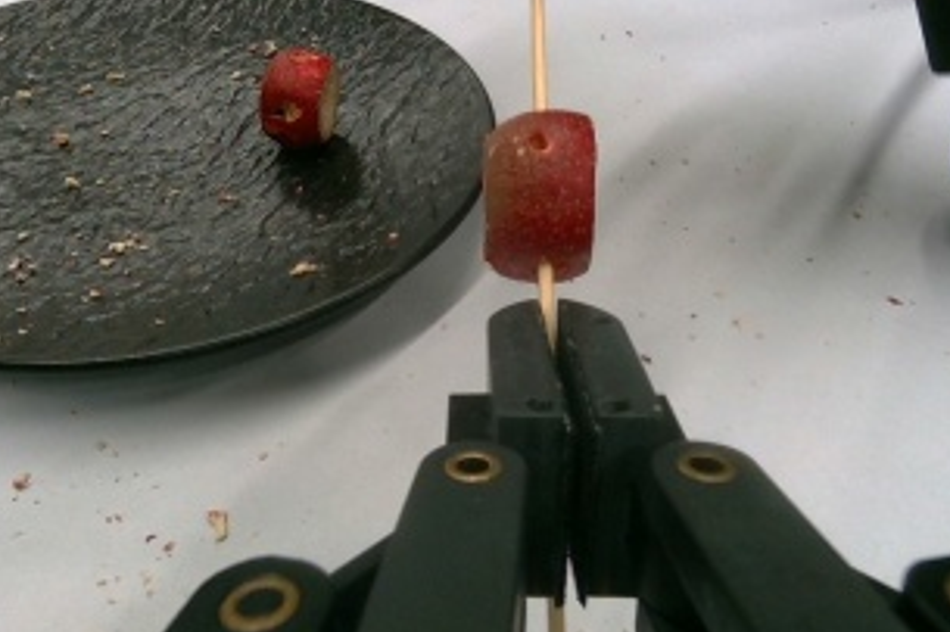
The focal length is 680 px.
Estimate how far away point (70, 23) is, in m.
0.256
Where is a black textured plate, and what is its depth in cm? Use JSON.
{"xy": [157, 241], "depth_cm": 19.1}
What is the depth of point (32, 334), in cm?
15.3
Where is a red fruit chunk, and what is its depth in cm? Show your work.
Location: (540, 157)
Edges: (540, 113), (540, 263)
Size in pixels = 263 − 113 = 150 px
Real size ≈ 2.2 cm
Distance from the camera = focal length × real size / size in pixels = 680 × 2.2 / 150 = 10.0 cm
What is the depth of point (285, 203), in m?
0.207
